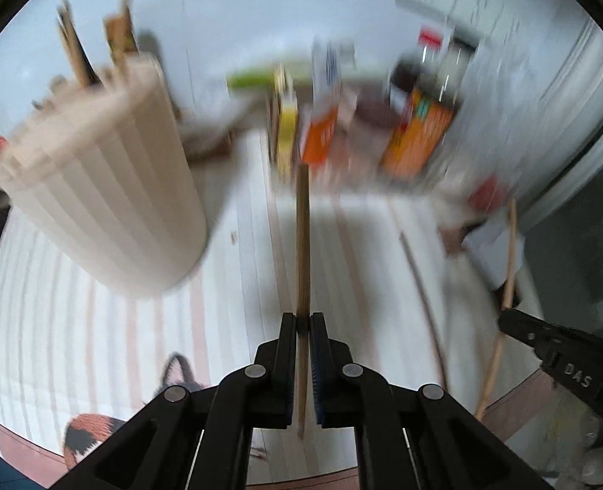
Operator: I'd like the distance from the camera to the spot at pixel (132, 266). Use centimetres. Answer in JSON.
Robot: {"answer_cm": 20.3}
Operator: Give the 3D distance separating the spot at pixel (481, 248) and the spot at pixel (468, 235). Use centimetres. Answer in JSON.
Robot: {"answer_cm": 3.1}
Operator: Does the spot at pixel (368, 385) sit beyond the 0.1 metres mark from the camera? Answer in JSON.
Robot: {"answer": false}
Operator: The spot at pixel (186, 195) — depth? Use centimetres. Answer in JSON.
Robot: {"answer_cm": 23.1}
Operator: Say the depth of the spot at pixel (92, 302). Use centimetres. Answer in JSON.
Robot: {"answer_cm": 23.5}
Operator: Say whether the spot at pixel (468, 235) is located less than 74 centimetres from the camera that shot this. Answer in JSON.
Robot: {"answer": true}
